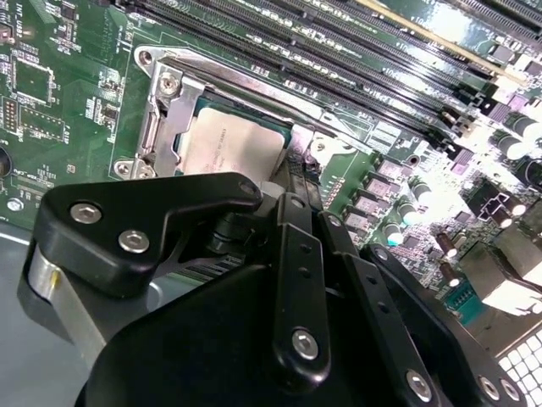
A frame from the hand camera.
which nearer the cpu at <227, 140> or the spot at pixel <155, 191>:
the spot at pixel <155, 191>
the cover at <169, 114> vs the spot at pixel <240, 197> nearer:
the spot at pixel <240, 197>
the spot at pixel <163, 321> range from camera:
6.2 cm
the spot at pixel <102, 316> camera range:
6.6 cm
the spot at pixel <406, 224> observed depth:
16.4 cm
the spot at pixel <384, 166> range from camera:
15.1 cm
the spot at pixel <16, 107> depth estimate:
15.2 cm
